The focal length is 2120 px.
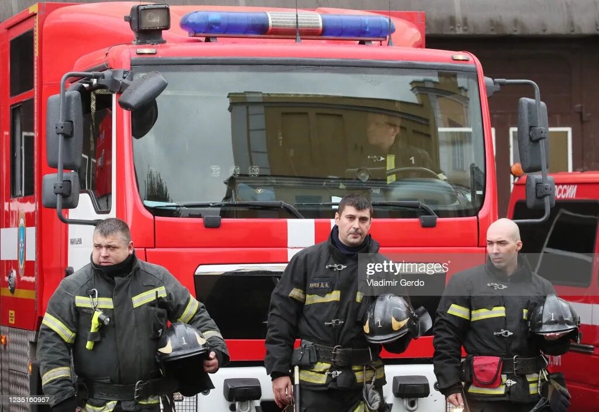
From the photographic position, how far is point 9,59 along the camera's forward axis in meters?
15.1

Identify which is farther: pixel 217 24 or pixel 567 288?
pixel 567 288

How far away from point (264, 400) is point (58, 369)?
2582 millimetres

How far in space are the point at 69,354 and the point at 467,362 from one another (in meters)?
2.40

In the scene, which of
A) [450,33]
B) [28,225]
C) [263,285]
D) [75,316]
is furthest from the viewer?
[450,33]

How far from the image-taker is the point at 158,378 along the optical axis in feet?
32.6

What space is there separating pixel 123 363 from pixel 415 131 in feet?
11.4

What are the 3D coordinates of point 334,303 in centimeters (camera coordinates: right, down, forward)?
(18, 49, 1075)

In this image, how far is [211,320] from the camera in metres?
10.3

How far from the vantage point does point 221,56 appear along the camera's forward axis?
1241 cm

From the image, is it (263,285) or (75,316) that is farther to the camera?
(263,285)

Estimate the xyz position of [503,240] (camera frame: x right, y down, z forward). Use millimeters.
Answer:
(1057, 179, 10994)

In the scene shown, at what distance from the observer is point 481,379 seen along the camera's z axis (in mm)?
10851

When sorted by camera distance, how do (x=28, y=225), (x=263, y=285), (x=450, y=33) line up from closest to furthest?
(x=263, y=285), (x=28, y=225), (x=450, y=33)

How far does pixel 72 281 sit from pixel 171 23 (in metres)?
4.28

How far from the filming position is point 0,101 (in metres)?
15.5

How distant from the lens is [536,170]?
12.5 m

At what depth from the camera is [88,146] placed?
12805mm

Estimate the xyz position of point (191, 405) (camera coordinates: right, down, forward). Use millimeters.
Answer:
(-590, 1091, 11595)

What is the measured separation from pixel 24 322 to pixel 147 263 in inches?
178

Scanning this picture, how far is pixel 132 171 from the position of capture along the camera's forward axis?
11865mm

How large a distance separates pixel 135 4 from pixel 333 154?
268cm
